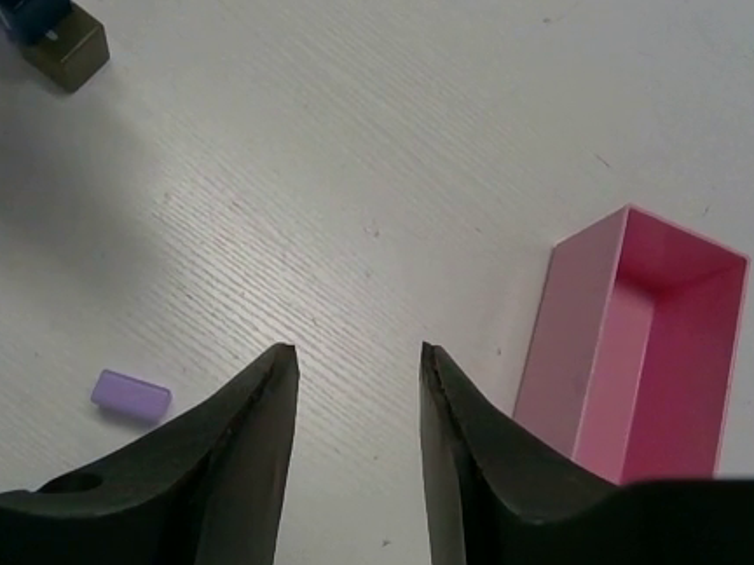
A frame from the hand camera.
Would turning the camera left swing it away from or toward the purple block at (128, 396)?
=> Toward.
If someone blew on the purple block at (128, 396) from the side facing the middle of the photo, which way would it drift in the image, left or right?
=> Left.
